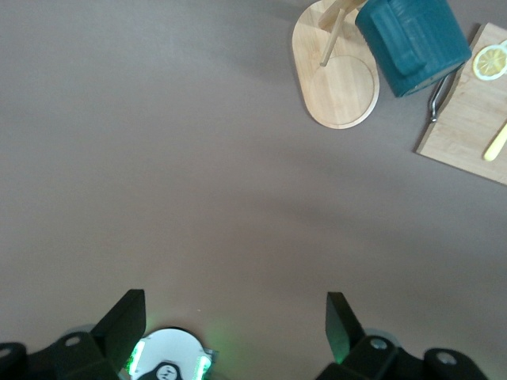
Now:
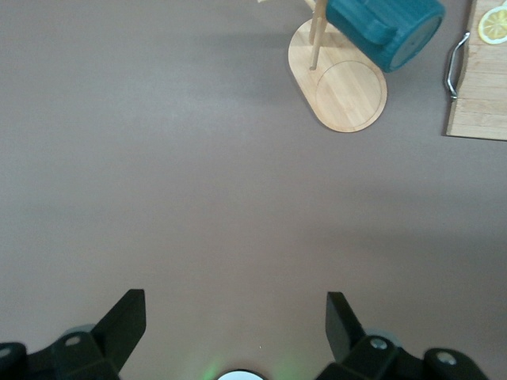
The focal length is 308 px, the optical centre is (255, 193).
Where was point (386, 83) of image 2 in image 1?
[380, 89]
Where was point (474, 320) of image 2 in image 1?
[389, 312]
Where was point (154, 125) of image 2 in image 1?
[128, 67]
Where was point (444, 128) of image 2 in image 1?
[416, 146]
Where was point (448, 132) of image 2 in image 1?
[419, 151]
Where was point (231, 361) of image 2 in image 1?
[167, 319]
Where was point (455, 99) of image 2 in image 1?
[433, 121]
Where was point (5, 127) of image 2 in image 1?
out of view
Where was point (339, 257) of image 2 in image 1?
[291, 242]
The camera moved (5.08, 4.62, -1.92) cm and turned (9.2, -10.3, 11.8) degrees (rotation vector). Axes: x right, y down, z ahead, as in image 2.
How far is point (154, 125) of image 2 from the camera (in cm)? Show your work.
Same point in image 1: (128, 67)
Lens distortion: small
Corrected for the turn = (128, 67) rotated by (-9.2, 10.3, -11.8) degrees = (177, 147)
Parallax in x = 177 − 154 = 23 px
Pixels from centre = 177 − 255 = -78 px
Depth = (focal length × move right − pixels from centre × move ahead) / parallax = (308 × 5.08 − (-78) × (-1.92)) / 23 = (1564.64 − 149.76) / 23 = 1414.88 / 23 = 61.5 cm
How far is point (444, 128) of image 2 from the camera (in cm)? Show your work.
Same point in image 1: (416, 146)
Lens distortion: small
Corrected for the turn = (416, 146) rotated by (-9.2, 10.3, -11.8) degrees = (480, 152)
Parallax in x = 480 − 444 = 36 px
Pixels from centre = 480 − 255 = 225 px
Depth = (focal length × move right − pixels from centre × move ahead) / parallax = (308 × 5.08 − 225 × (-1.92)) / 36 = (1564.64 − (-432)) / 36 = 1996.64 / 36 = 55.5 cm
